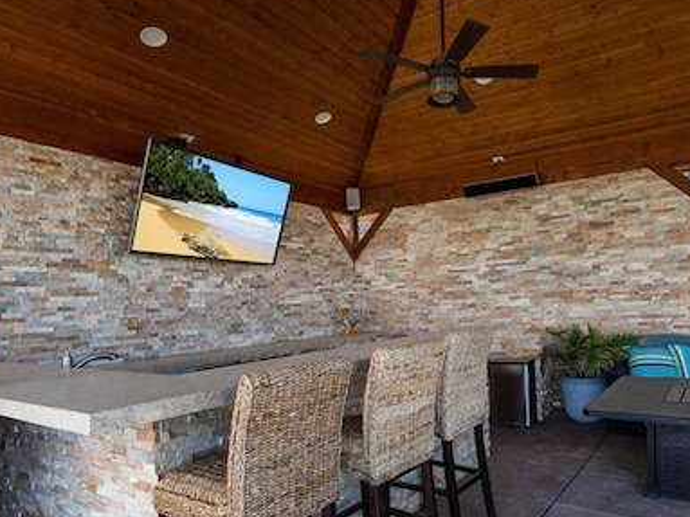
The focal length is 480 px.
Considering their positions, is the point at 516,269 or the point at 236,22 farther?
the point at 516,269

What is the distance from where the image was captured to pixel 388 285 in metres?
6.77

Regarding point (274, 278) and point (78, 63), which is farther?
point (274, 278)

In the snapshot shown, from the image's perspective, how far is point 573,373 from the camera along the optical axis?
4760mm

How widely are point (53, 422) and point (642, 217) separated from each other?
5.27 m

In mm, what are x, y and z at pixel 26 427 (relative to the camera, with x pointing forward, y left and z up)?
(2432, 1456, -804)

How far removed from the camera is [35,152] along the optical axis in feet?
13.8

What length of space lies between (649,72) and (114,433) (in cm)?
486

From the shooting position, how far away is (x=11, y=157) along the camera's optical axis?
13.3 ft

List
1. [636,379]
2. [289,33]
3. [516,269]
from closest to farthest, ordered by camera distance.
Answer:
[636,379], [289,33], [516,269]

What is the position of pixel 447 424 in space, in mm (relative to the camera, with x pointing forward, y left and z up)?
(2394, -541, -868)

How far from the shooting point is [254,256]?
18.2 ft

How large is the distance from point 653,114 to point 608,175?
2.46ft

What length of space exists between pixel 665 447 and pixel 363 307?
181 inches

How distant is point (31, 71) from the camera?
396 cm

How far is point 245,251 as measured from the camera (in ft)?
17.8

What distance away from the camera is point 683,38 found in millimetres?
3790

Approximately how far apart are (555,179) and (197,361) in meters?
4.28

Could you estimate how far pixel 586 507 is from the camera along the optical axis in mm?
2738

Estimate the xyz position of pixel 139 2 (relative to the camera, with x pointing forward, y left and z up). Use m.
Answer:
(3.69, 1.34, 1.71)

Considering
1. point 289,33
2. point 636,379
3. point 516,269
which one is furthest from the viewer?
point 516,269

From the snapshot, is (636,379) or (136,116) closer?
(636,379)

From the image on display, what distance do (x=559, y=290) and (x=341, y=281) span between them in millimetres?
2980
